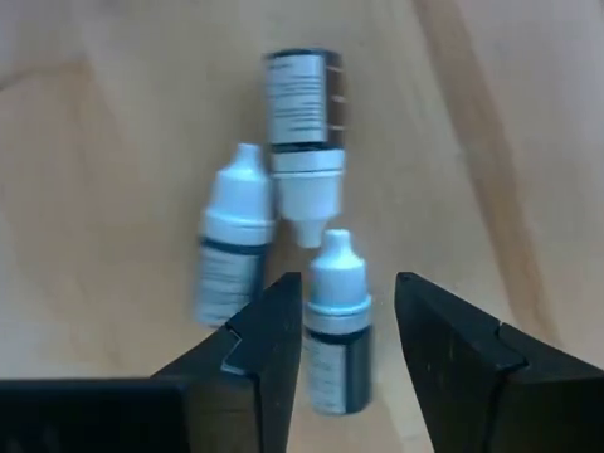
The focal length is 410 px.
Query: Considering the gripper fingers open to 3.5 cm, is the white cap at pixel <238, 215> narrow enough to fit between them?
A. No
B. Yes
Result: B. Yes
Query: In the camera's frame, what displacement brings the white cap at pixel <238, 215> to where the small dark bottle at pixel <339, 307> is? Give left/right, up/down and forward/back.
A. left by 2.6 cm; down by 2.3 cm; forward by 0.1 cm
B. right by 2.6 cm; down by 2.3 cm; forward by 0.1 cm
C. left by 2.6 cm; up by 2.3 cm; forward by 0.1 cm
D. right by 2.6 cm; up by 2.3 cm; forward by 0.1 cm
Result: B. right by 2.6 cm; down by 2.3 cm; forward by 0.1 cm
